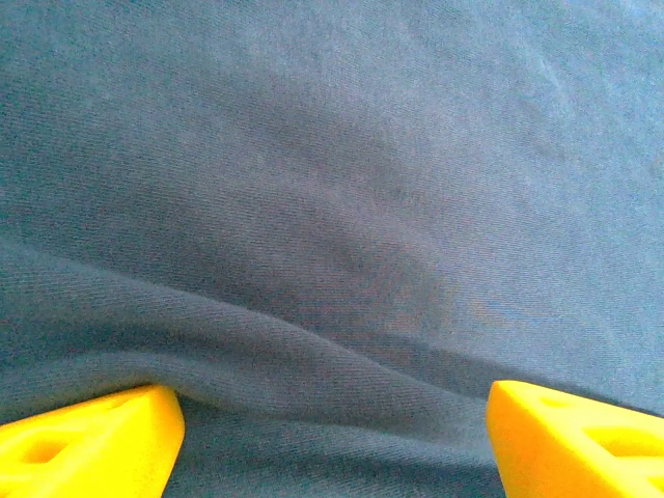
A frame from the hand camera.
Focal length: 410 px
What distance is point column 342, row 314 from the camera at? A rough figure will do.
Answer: Roughly 4 inches
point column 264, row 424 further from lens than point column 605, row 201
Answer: Nope
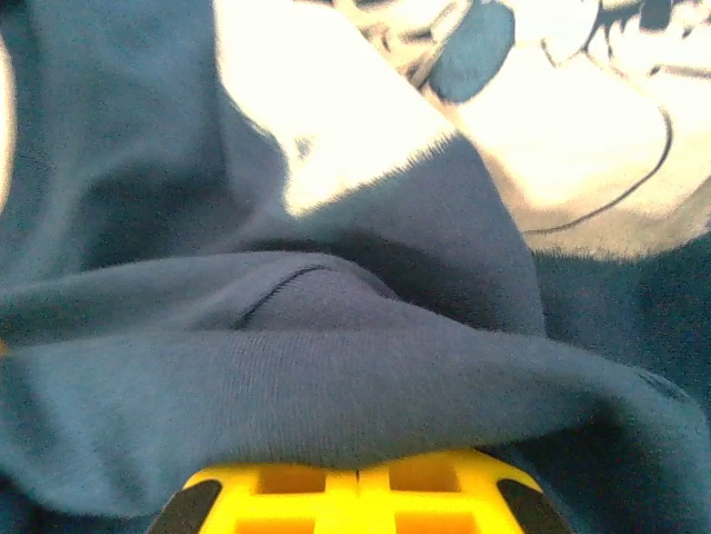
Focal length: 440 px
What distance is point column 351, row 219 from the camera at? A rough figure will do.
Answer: Roughly 4 inches
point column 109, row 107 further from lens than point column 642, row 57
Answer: Yep
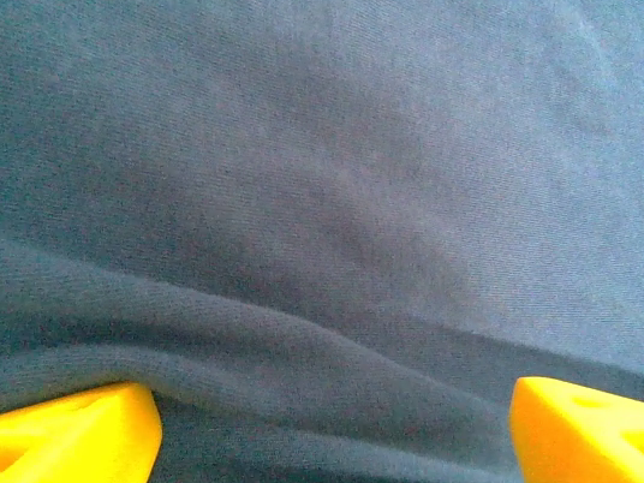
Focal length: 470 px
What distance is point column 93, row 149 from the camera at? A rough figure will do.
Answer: Roughly 4 inches
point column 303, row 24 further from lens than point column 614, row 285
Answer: Nope
